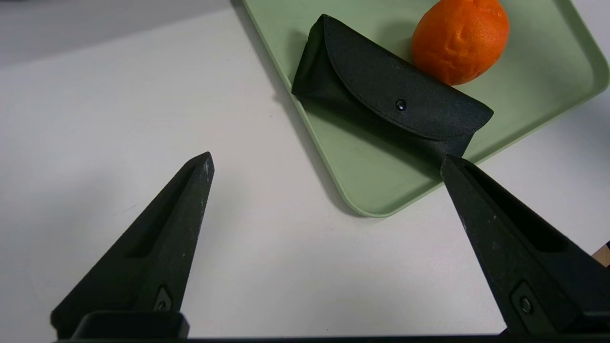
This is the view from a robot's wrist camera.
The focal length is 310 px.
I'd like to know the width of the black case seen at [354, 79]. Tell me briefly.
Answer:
I'd say 2.5 inches.
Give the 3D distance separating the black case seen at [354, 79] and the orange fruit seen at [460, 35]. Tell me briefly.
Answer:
It comes to 3.6 inches.
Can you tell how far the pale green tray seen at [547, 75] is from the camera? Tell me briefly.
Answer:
I'd say 13.7 inches.
